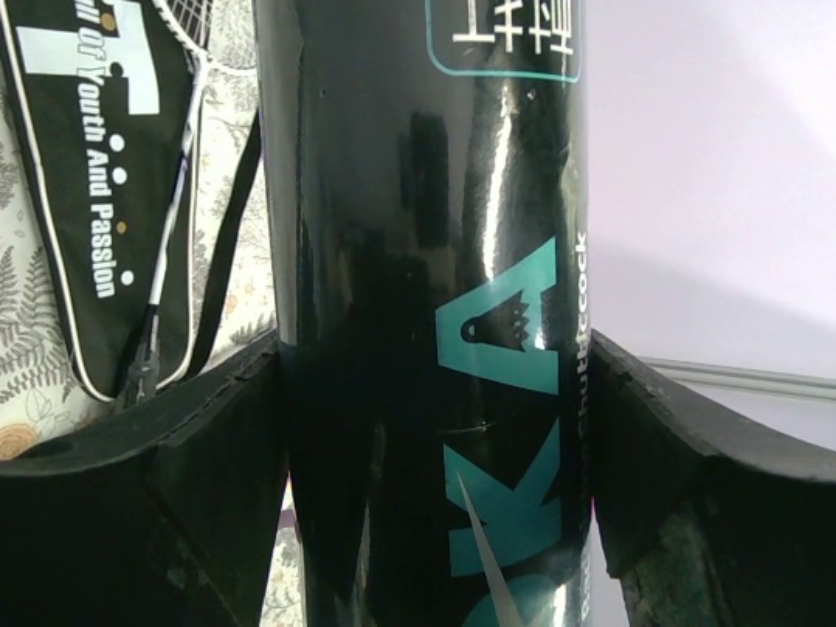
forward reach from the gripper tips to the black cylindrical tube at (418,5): 0.006 m
